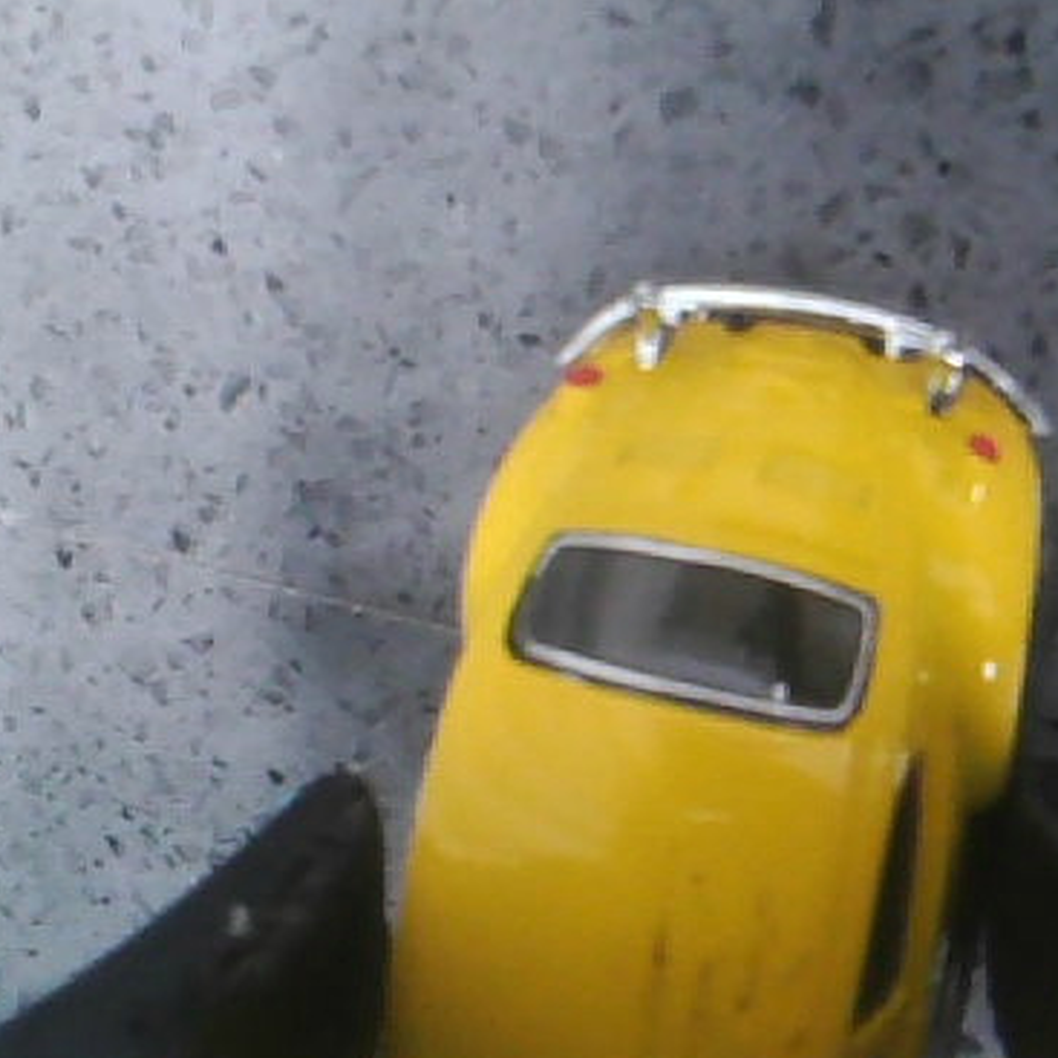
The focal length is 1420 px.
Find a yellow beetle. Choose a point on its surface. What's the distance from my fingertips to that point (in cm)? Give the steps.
Where the fingertips would meet: pixel (671, 940), depth ≈ 11.6 cm
Yellow beetle: pixel (727, 725), depth ≈ 9.0 cm
Ahead = object depth - fingertip depth = 9.0 - 11.6 = -2.6 cm
Right of the fingertips ≈ 0.4 cm
Down from the fingertips ≈ -2.1 cm
Straight-line distance = √(ahead² + right² + down²) = √((-2.6)² + 0.4² + (-2.1)²) = 3.4 cm
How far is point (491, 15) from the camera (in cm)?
12.7
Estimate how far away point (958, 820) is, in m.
0.10
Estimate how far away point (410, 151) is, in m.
0.13
